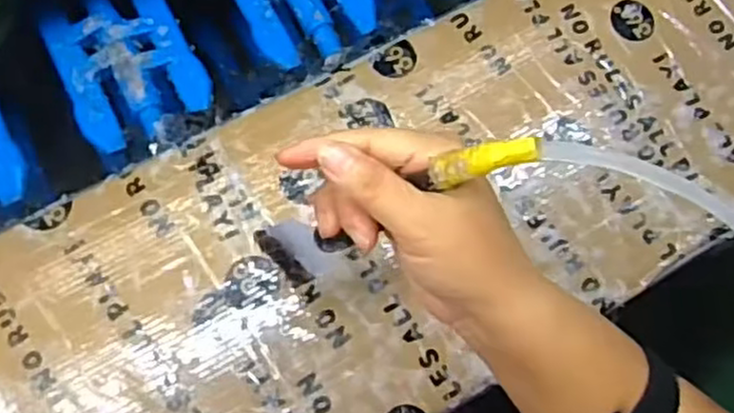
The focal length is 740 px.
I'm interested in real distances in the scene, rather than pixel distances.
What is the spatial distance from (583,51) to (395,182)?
0.283 metres

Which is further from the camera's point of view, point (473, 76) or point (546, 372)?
point (473, 76)

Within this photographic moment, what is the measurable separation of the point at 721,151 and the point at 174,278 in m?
0.384

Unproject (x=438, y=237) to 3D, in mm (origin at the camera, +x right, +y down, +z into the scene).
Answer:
(31, 12, 309)

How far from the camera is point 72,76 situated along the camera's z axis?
0.549m

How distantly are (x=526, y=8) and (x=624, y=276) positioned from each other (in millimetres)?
206

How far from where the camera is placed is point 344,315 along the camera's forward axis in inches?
18.67

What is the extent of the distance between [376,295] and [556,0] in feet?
0.842

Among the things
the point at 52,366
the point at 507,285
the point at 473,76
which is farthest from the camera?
the point at 473,76

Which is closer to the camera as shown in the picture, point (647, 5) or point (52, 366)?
point (52, 366)

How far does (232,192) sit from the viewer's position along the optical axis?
49.0 centimetres

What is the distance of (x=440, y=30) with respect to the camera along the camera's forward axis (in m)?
0.524

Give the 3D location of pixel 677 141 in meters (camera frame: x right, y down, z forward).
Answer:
(0.222, -0.047, 0.512)

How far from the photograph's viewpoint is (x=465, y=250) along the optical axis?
1.032 ft

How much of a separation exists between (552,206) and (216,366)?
23.9cm

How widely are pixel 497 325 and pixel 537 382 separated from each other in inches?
1.49

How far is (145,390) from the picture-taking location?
0.461 meters

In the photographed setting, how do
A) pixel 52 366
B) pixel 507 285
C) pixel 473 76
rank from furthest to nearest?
pixel 473 76 → pixel 52 366 → pixel 507 285

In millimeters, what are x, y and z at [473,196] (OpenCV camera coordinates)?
(46, -5, 314)

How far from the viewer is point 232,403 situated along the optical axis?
1.510 ft

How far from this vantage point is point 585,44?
527mm

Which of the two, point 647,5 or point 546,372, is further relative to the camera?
point 647,5

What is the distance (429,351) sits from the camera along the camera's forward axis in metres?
0.470
